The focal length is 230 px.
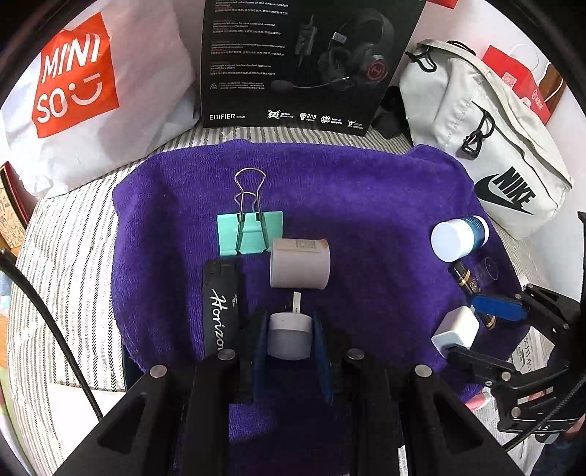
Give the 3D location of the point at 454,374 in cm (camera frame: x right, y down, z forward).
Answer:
(13.0, 9.4, 12.3)

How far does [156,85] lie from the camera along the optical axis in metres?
0.122

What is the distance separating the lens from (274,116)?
0.219m

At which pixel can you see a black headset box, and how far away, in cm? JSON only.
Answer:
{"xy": [300, 62], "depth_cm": 16.2}

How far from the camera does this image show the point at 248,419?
9.7 centimetres

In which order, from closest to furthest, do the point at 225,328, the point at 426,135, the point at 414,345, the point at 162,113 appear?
1. the point at 225,328
2. the point at 414,345
3. the point at 162,113
4. the point at 426,135

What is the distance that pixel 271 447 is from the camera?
0.090 m

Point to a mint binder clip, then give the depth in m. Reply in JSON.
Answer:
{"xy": [250, 233], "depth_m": 0.138}

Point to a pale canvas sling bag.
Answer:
(487,136)

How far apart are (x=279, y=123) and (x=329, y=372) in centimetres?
25.2

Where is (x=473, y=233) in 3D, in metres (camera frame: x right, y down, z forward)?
(0.167, -0.019, 0.153)

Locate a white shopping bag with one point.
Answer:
(92, 99)

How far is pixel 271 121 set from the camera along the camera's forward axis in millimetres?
226

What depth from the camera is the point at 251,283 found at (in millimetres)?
136

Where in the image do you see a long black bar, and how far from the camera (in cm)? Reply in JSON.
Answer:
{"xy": [220, 304], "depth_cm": 11.6}

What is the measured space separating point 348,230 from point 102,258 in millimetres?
193

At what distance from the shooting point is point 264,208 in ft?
0.539

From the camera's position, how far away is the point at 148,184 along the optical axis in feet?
0.402

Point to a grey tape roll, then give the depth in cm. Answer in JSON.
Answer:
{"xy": [299, 264], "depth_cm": 11.9}

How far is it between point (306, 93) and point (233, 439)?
0.985 ft

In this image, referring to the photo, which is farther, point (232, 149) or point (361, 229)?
point (361, 229)

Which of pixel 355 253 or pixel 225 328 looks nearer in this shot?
pixel 225 328

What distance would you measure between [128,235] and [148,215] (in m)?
0.019
